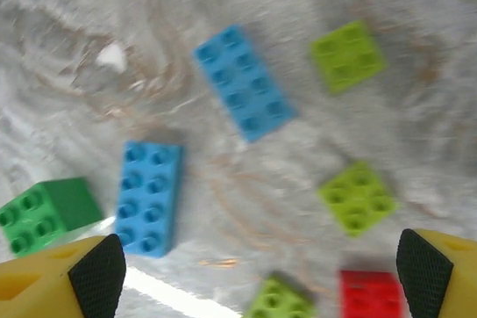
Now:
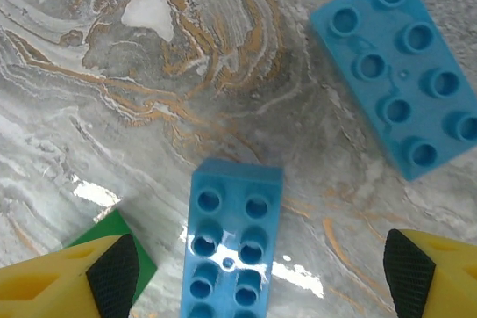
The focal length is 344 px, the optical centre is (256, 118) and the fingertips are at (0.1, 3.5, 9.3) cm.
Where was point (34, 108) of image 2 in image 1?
[40, 112]
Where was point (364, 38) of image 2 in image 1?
[218, 62]
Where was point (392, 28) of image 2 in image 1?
[231, 57]
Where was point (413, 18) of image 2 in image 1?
[241, 51]
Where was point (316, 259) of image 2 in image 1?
[208, 207]
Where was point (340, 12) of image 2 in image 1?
[204, 50]
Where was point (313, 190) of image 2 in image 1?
[204, 160]
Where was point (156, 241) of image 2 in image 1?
[105, 198]
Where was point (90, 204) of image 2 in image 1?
[66, 173]
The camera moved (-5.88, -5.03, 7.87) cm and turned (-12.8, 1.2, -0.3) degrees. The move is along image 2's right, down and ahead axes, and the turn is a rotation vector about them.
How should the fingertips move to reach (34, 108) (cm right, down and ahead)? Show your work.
In image 1: (40, 112)
Lens distortion: small
Without the rotation = (40, 112) rotated by (12.8, -1.2, 0.3) degrees = (23, 32)
Disparity in y = 32 − 108 = -76 px
Pixels from centre = 32 − 118 = -86 px
Depth = (focal length × move down − pixels from centre × move ahead) / disparity = (344 × (-5.03) − (-86) × 7.87) / (-76) = (-1730.32 − (-676.82)) / (-76) = -1053.5 / (-76) = 13.9 cm
Right of the camera = (x − centre x) × depth / focal length = (34 − 256) × 13.9 / 344 = -9.0 cm
Down from the camera = (y − centre y) × depth / focal length = (108 − 118) × 13.9 / 344 = -0.4 cm
From the fingertips = (right, down, depth) − fingertips = (-9.0, -0.4, 13.9) − (0.1, 3.5, 9.3) = (-9.1, -3.9, 4.6) cm
Between the fingers? no
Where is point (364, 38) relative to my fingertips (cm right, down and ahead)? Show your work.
In image 1: (218, 62)
Lens distortion: small
Without the rotation = (218, 62) rotated by (12.8, -1.2, 0.3) degrees = (208, -22)
Disparity in x = 208 − 364 = -156 px
Pixels from centre = 208 − 256 = -48 px
Depth = (focal length × move right − pixels from centre × move ahead) / disparity = (344 × (-5.88) − (-48) × 7.87) / (-156) = (-2022.72 − (-377.76)) / (-156) = -1644.96 / (-156) = 10.5 cm
Right of the camera = (x − centre x) × depth / focal length = (364 − 256) × 10.5 / 344 = 3.3 cm
Down from the camera = (y − centre y) × depth / focal length = (38 − 118) × 10.5 / 344 = -2.4 cm
From the fingertips = (right, down, depth) − fingertips = (3.3, -2.4, 10.5) − (0.1, 3.5, 9.3) = (3.2, -5.9, 1.2) cm
Between the fingers? no
